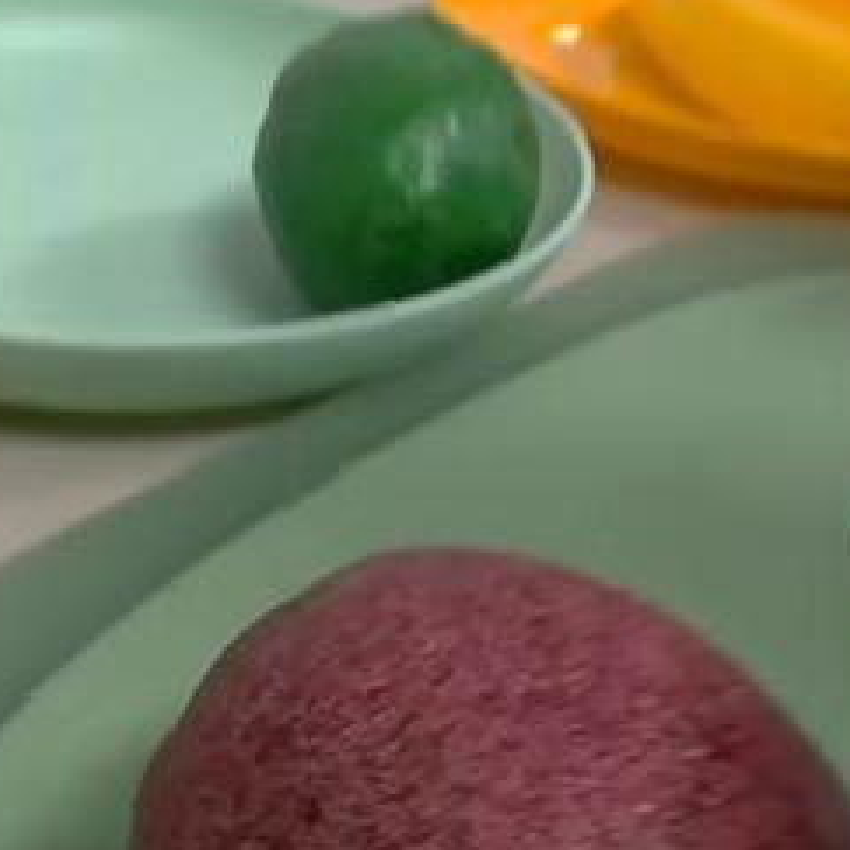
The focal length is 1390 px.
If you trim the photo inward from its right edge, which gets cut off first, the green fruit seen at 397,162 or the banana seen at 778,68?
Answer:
the banana
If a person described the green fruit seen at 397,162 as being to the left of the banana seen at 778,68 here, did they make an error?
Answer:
no
